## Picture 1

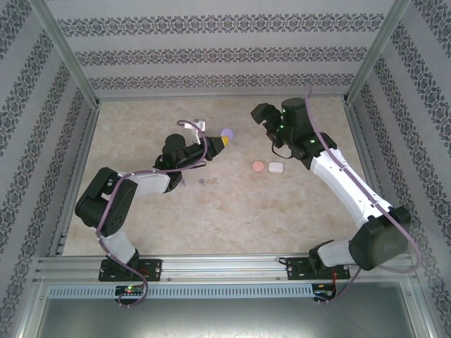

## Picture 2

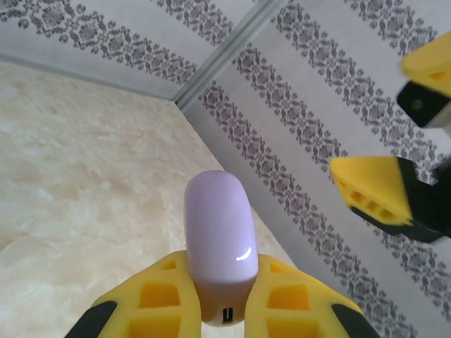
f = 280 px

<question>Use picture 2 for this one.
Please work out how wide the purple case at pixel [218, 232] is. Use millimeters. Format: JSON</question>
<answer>{"value_mm": 20}</answer>
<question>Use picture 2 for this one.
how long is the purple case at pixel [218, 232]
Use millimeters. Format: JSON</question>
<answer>{"value_mm": 44}</answer>
